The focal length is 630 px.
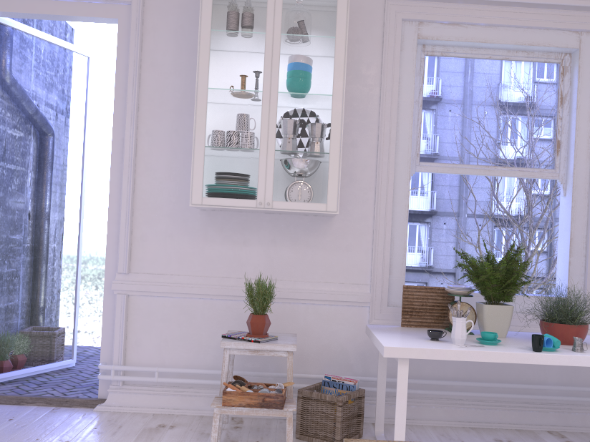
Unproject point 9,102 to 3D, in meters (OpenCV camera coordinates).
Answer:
(-1.90, -0.79, 4.29)

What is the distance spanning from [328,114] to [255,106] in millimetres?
400

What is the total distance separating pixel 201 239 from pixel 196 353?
699 millimetres

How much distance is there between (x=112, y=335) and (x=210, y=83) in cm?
165

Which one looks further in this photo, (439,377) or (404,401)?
(439,377)

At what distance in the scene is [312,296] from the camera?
385 cm

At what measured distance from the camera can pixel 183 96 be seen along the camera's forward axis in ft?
12.8

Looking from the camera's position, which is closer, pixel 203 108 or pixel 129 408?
pixel 203 108

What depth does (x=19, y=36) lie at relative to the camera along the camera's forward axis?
4354 mm

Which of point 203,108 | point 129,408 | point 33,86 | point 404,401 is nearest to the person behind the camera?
point 404,401

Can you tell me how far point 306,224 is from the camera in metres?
3.89

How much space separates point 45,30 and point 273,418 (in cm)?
373

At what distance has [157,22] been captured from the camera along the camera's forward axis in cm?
392

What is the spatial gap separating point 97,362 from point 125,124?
223 cm

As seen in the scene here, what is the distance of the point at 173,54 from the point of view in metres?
3.92

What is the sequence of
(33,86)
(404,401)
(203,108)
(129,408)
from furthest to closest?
(33,86) → (129,408) → (203,108) → (404,401)

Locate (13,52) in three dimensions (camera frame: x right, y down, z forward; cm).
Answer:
(-188, -112, 431)

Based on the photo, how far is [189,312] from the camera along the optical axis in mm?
3875

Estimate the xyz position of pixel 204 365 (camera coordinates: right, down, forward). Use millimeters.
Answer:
(-552, 880, 3867)

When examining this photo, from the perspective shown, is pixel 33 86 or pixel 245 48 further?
pixel 33 86

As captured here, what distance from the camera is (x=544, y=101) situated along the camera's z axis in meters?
4.06

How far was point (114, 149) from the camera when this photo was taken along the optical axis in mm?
3952

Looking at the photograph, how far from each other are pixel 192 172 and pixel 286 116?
60 cm
